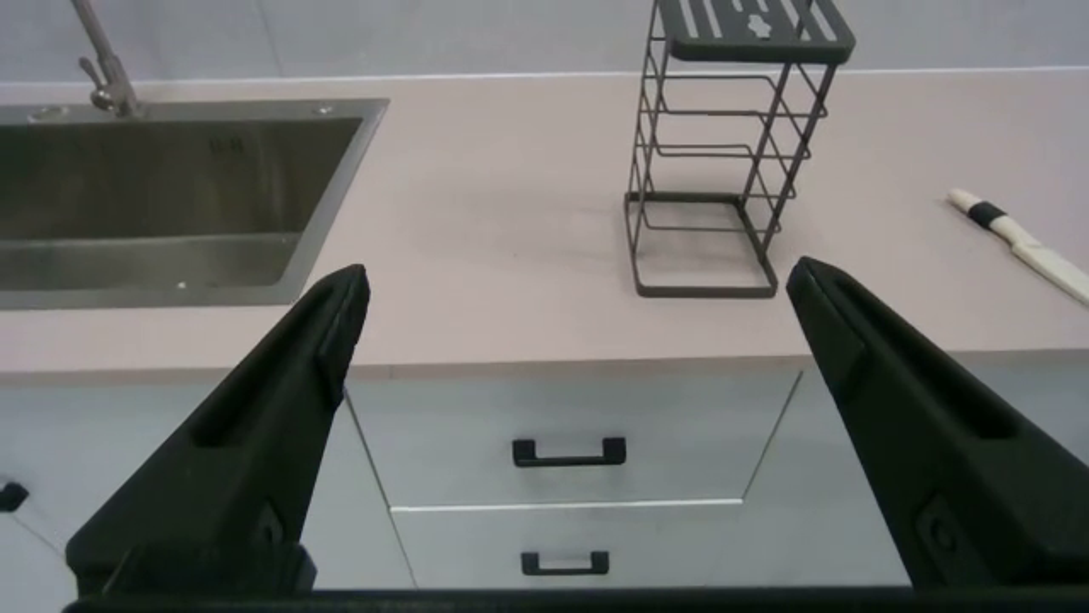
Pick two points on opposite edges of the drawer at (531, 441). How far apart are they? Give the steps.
True size ≈ 34.4 cm
Edges: (369, 446), (769, 434)
Size in the image = sqrt((769 - 369)^2 + (446 - 434)^2) = 400 px
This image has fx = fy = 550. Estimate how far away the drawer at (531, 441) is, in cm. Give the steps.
Distance = focal length * true size / size in the image = 550 * 34.4 / 400 = 47.3 cm
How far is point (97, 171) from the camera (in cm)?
73.7
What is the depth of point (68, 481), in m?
0.501
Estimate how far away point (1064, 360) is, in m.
0.407
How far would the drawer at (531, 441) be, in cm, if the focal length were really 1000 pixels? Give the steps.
Distance = focal length * true size / size in the image = 1000 * 34.4 / 400 = 86.0 cm
